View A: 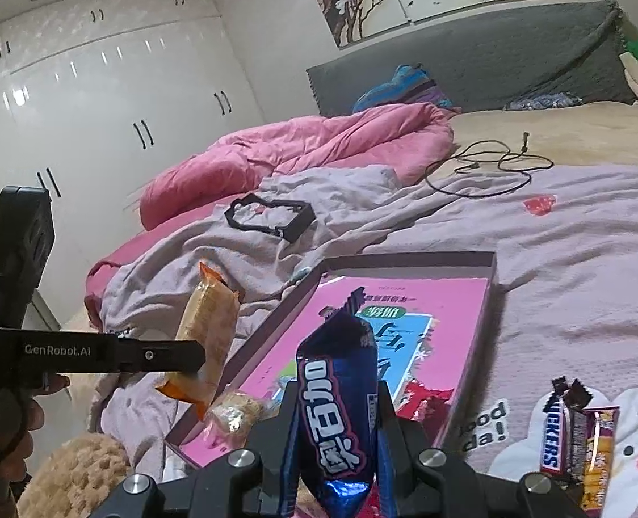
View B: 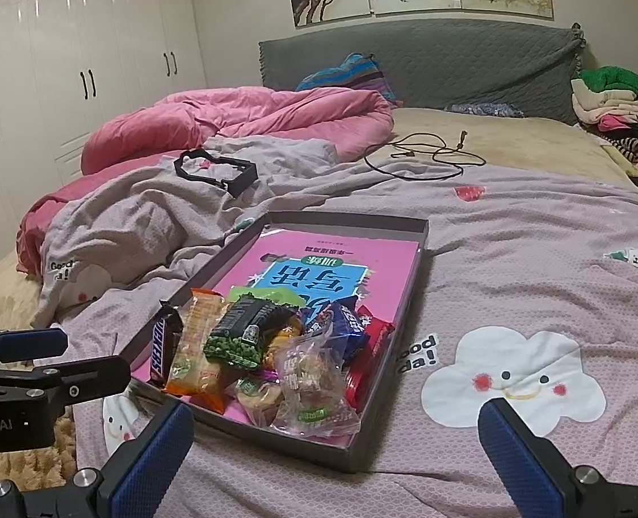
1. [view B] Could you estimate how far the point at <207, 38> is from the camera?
Looks like 251.8 centimetres.
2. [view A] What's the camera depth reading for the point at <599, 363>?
Close to 18.2 centimetres.
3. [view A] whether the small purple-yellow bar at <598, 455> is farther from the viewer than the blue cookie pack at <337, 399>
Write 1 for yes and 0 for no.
1
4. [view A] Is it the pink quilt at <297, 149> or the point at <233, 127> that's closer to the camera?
The pink quilt at <297, 149> is nearer the lens.
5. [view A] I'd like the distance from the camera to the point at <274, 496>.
The depth is 6.4 centimetres.
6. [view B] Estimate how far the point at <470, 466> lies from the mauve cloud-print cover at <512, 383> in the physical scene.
My estimate is 8.0 centimetres.
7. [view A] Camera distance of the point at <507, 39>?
Maybe 146.9 centimetres.
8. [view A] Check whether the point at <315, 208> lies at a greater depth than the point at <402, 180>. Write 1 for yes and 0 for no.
0
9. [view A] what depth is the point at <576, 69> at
About 127.8 centimetres.
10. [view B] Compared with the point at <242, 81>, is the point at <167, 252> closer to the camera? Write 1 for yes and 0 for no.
1
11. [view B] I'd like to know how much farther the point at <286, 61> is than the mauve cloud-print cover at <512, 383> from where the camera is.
The point at <286, 61> is 199.3 centimetres farther back.
